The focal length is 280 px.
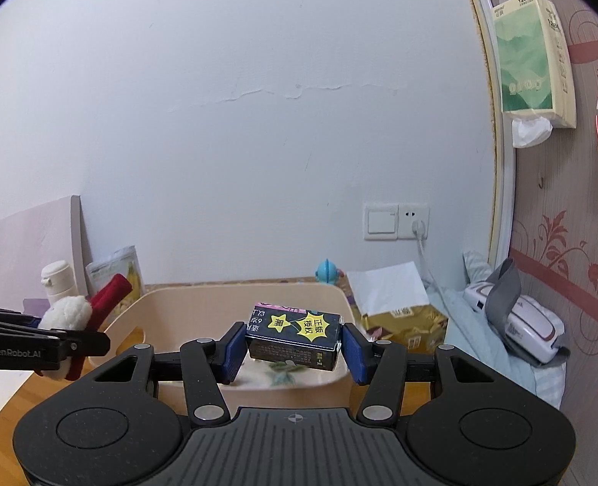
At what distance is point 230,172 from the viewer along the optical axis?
0.630 metres

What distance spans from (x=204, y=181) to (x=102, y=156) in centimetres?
31.3

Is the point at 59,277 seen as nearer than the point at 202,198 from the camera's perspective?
Yes

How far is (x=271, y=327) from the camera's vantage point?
0.125 m

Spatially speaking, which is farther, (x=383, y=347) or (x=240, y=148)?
(x=240, y=148)

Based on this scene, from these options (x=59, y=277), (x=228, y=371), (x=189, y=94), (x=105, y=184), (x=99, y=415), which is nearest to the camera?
(x=99, y=415)

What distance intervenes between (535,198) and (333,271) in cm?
53.3

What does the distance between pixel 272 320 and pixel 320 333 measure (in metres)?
0.023

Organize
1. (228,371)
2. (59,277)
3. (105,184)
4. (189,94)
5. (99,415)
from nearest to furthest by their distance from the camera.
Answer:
1. (99,415)
2. (228,371)
3. (59,277)
4. (189,94)
5. (105,184)

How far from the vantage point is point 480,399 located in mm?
52

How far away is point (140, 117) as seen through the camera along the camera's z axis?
22.88 inches

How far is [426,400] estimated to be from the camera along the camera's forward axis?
11.20 inches

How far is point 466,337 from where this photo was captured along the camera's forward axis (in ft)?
1.281

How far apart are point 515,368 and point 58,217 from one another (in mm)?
1124

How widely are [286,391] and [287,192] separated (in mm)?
502

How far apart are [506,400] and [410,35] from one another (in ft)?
2.524

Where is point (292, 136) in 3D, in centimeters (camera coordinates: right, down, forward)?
(-1.3, -23.9, 61.0)

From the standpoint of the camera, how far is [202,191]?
64.1 cm

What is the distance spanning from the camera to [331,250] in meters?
0.685

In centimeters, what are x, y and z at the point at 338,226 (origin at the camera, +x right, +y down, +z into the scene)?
(9.3, -3.9, 67.0)

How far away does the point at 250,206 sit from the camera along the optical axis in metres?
0.654

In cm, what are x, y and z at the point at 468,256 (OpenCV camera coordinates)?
(46.2, 2.8, 68.1)

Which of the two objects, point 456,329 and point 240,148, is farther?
point 240,148
